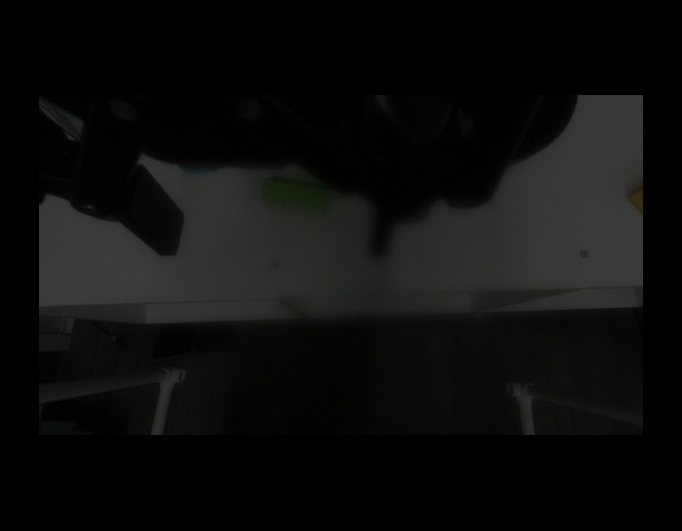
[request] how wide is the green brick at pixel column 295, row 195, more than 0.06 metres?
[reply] no
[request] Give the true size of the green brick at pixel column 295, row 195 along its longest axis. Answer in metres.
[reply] approximately 0.066 metres
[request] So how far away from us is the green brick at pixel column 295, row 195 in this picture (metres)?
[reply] approximately 0.315 metres
